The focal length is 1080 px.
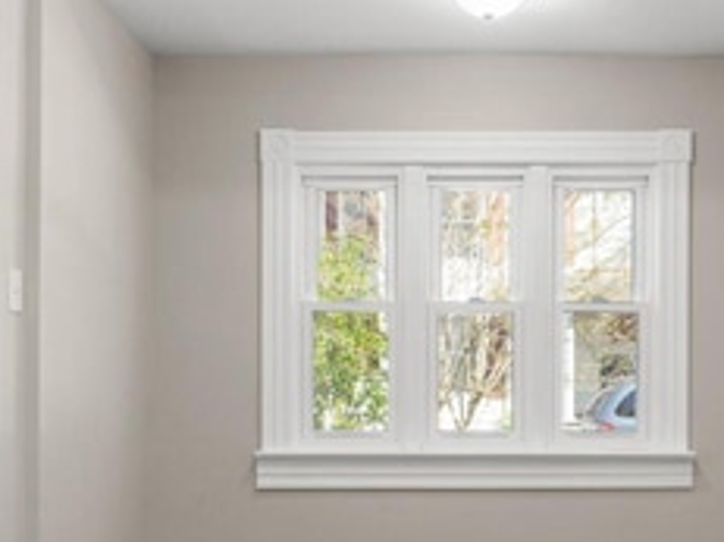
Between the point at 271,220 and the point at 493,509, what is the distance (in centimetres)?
153

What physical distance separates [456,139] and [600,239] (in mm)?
758

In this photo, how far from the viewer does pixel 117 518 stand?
409 cm

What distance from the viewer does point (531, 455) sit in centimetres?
441

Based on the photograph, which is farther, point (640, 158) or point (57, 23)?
point (640, 158)

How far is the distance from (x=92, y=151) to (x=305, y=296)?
1155 millimetres

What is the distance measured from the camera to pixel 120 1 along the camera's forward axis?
13.2 ft

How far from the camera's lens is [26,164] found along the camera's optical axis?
3425 millimetres

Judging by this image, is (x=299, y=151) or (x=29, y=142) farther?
(x=299, y=151)

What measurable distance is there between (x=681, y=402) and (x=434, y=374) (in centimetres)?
106

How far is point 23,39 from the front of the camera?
3465mm

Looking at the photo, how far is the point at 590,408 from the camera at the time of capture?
4.55 metres

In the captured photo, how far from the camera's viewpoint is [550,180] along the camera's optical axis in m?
4.55

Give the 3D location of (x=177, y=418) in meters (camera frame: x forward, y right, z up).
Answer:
(4.58, -0.76, -0.63)

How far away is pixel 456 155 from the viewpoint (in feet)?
14.9

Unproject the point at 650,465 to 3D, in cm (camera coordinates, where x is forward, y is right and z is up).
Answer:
(437, 121, -82)

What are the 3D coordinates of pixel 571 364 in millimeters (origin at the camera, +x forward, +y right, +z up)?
(4567, 914, -409)

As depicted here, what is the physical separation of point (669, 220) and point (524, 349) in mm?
817

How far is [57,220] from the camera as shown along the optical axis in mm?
3545

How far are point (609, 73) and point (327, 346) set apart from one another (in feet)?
5.46
